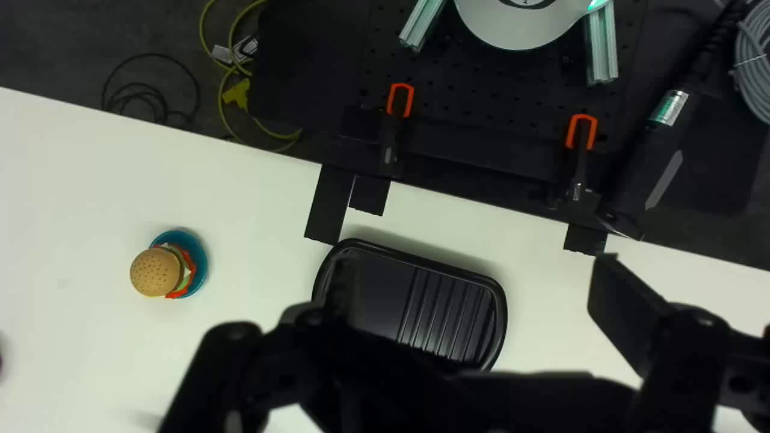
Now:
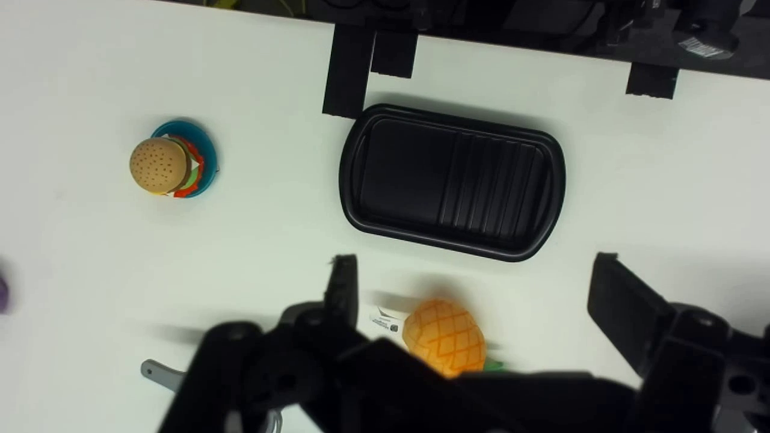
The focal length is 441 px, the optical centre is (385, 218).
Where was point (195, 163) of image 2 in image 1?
[187, 271]
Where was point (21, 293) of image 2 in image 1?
[12, 368]
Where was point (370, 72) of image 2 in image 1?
[348, 207]
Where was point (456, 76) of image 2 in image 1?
[421, 219]
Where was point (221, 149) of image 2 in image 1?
[212, 258]
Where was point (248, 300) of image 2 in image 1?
hidden
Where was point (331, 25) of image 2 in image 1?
[318, 165]
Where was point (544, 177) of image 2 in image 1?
[490, 315]
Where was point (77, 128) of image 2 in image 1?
[88, 227]
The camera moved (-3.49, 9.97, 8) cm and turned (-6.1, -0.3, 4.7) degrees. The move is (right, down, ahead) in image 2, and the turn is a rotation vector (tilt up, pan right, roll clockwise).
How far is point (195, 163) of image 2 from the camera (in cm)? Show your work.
Same point in image 1: (187, 271)
Lens distortion: small
Corrected for the turn = (187, 271) rotated by (6.1, 0.3, -4.7) degrees = (195, 240)
Parallax in y = 240 - 163 = 77 px
Pixels from centre = 240 - 218 = 22 px
Depth = (focal length * move down - pixels from centre * move ahead) / parallax = (441 * 9.97 - 22 * 8) / 77 = (4396.77 - 176) / 77 = 4220.77 / 77 = 54.8 cm
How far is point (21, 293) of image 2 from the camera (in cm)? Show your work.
Same point in image 1: (12, 368)
Lens distortion: small
Corrected for the turn = (12, 368) rotated by (6.1, 0.3, -4.7) degrees = (39, 345)
Parallax in y = 345 - 293 = 52 px
Pixels from centre = 345 - 218 = 127 px
Depth = (focal length * move down - pixels from centre * move ahead) / parallax = (441 * 9.97 - 127 * 8) / 52 = (4396.77 - 1016) / 52 = 3380.77 / 52 = 65.0 cm
